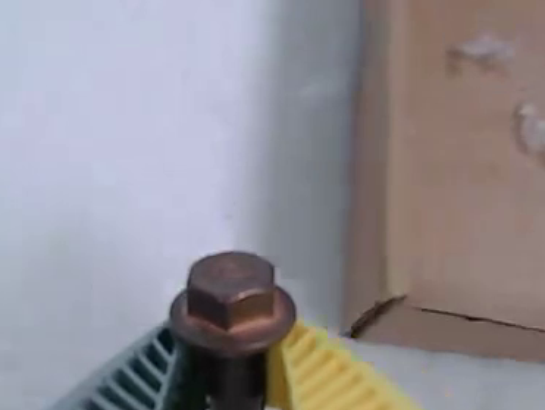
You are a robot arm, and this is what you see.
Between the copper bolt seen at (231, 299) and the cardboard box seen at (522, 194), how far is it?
Roughly 146mm.

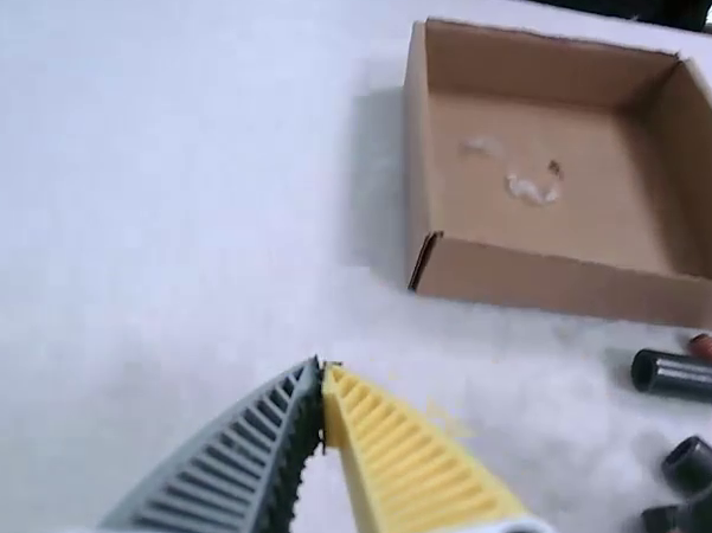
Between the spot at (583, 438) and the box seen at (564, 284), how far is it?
Roughly 61mm.

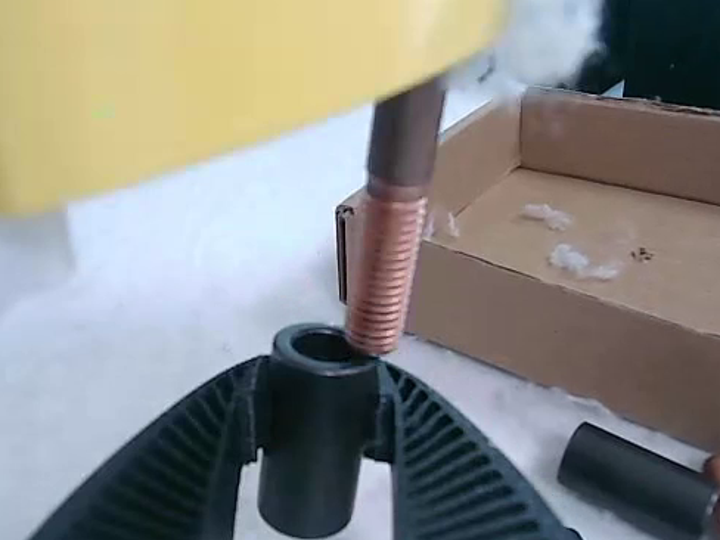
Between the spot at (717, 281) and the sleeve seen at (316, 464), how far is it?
Roughly 203mm.

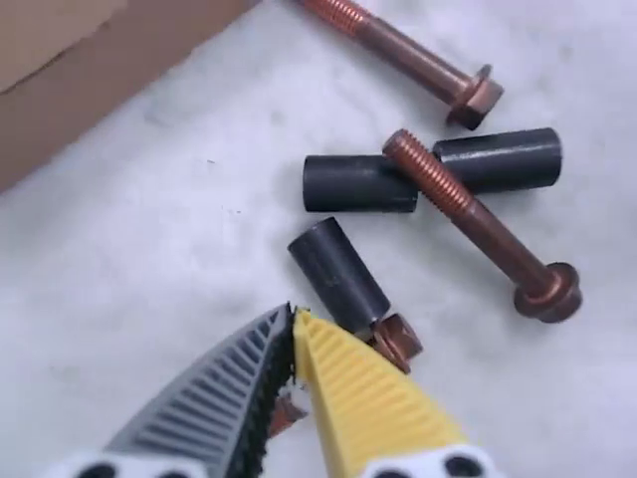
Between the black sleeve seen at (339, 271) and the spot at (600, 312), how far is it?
Roughly 90mm.

